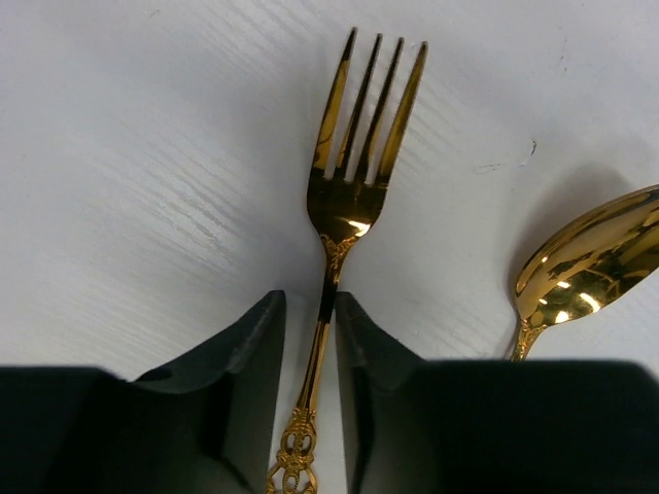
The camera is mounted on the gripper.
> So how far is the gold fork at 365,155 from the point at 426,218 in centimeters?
3.4
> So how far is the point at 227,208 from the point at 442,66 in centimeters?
8.5
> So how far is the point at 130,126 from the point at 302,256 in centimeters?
7.1
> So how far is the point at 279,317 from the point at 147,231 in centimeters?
5.6
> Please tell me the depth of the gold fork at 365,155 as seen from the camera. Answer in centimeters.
12.9
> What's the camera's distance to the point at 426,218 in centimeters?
14.5
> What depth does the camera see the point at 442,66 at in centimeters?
12.7
